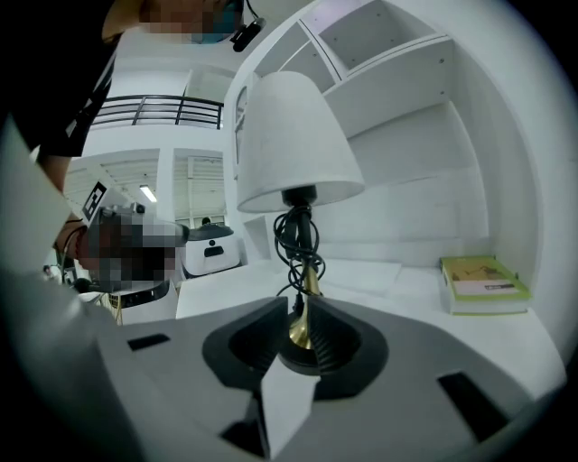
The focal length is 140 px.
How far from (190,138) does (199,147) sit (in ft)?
0.74

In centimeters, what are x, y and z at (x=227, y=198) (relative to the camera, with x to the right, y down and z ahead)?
(-91.1, -44.8, 182.4)

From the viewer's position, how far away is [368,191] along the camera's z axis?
45.1cm

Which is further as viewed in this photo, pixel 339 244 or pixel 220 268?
pixel 220 268

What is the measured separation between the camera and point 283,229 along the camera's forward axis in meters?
0.16

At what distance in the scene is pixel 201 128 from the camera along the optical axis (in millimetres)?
1720

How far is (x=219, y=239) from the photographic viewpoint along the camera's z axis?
112.3 cm

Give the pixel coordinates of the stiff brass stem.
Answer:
(299,329)

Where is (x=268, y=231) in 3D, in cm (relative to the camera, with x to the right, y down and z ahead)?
(-8.8, 0.9, 53.8)

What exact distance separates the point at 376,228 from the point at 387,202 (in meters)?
0.10

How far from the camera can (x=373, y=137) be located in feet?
1.30

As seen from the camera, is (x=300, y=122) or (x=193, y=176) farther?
(x=193, y=176)

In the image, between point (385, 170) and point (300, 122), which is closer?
point (300, 122)

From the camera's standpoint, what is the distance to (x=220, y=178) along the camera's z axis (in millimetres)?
3104

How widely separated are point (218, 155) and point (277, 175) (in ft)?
8.41

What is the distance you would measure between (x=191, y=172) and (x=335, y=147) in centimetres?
336.6

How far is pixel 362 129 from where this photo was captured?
40.0 centimetres

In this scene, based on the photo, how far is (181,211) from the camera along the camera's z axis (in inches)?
140.30

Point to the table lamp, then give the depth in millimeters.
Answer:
(295,135), 100 millimeters
